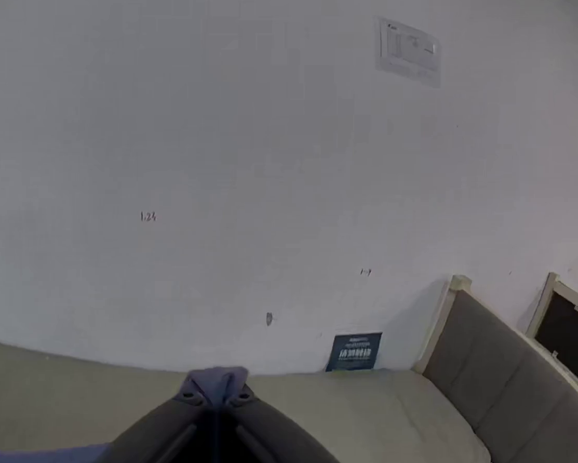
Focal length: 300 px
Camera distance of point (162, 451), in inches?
2.1
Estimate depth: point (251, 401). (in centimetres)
8.2
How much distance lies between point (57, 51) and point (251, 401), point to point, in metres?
0.882
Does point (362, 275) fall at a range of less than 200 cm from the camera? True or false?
True.
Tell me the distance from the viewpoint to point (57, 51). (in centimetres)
50.6
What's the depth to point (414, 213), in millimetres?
854
